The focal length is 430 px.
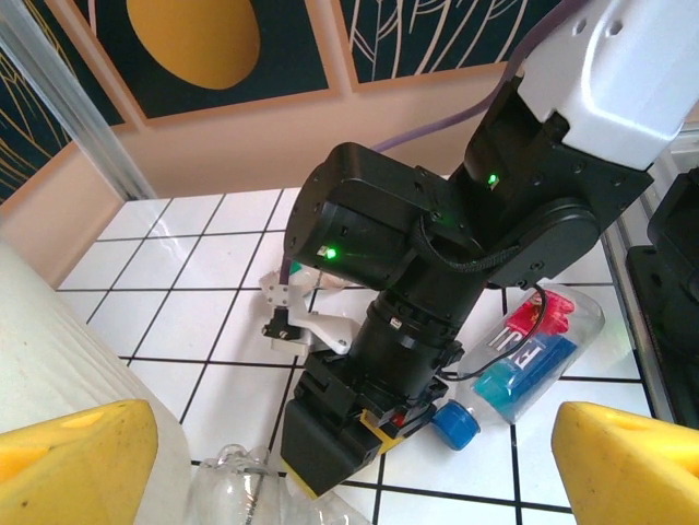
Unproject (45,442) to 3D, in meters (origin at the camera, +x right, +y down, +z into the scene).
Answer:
(-0.050, 0.030, 0.071)

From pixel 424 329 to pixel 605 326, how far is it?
21.8cm

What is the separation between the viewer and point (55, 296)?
0.907 feet

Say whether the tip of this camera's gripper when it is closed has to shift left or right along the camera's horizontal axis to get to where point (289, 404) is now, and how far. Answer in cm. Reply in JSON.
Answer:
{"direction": "left", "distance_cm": 3.8}

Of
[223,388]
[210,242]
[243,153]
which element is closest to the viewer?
[223,388]

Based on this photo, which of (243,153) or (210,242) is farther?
(243,153)

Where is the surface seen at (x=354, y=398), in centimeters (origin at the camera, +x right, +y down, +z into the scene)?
(0.4, 7.7, 24.8)

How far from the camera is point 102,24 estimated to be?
582mm

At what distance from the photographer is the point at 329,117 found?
62.0 centimetres

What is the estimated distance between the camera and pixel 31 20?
586 millimetres

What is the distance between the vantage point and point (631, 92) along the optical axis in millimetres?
170

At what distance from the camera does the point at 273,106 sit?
624mm

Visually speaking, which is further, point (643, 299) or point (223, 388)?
point (223, 388)

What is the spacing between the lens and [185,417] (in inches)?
16.37

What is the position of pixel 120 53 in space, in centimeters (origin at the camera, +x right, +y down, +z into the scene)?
(-32.2, -30.1, 60.8)

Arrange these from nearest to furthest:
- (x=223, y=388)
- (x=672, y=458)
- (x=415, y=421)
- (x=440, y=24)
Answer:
(x=672, y=458), (x=415, y=421), (x=223, y=388), (x=440, y=24)

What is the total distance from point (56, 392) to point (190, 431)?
0.188 m

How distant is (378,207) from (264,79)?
464 mm

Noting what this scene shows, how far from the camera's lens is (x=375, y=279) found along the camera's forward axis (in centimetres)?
23.8

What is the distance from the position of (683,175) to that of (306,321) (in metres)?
0.264

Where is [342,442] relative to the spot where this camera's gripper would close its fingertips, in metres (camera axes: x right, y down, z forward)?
(-0.004, 0.071, 0.161)

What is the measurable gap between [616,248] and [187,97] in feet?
1.964

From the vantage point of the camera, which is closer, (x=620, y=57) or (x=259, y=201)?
(x=620, y=57)

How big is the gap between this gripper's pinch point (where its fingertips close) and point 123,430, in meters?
0.046

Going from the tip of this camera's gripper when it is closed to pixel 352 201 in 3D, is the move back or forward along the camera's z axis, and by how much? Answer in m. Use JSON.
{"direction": "forward", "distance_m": 0.118}

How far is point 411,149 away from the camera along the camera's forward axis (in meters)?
0.632

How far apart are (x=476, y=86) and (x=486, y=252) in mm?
402
